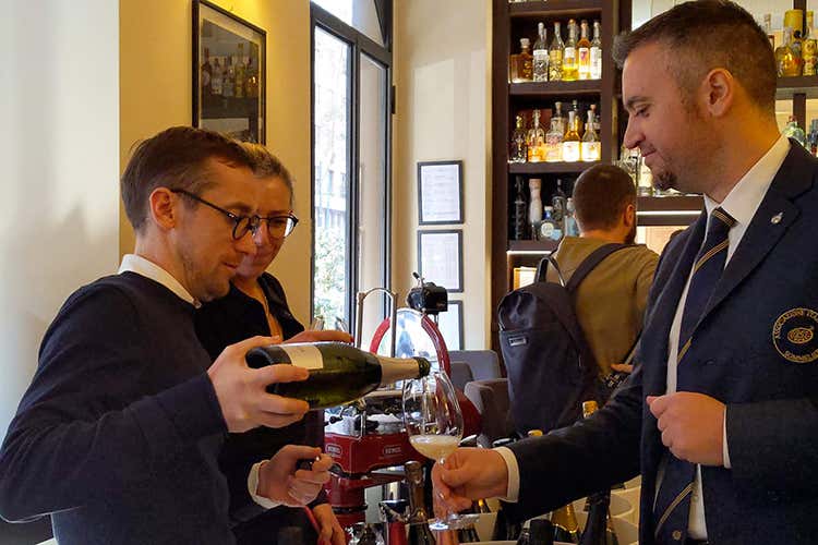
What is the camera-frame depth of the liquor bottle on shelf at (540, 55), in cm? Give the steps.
Opposite edges: (541, 22), (540, 82)
Actual size across the view ≈ 35.7 cm
Apparent size = √((541 - 540)² + (82 - 22)²) = 60 px
Focal length ≈ 920 px
Distance from the camera = focal length × actual size / apparent size = 920 × 35.7 / 60 = 547.4 cm
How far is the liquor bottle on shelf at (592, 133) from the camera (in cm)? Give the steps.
Opposite edges: (592, 105), (592, 162)
Actual size across the view ≈ 33.4 cm
Apparent size = 162 - 105 = 57 px
Distance from the camera = focal length × actual size / apparent size = 920 × 33.4 / 57 = 539.1 cm
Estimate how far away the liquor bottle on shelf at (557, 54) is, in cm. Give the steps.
Opposite edges: (558, 21), (554, 80)
Actual size across the view ≈ 35.1 cm
Apparent size = √((558 - 554)² + (80 - 21)²) = 59 px
Distance from the camera = focal length × actual size / apparent size = 920 × 35.1 / 59 = 547.3 cm
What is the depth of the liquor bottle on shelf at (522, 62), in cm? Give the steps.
Opposite edges: (521, 38), (521, 82)
Actual size across the view ≈ 26.6 cm
Apparent size = 82 - 38 = 44 px
Distance from the camera = focal length × actual size / apparent size = 920 × 26.6 / 44 = 556.2 cm
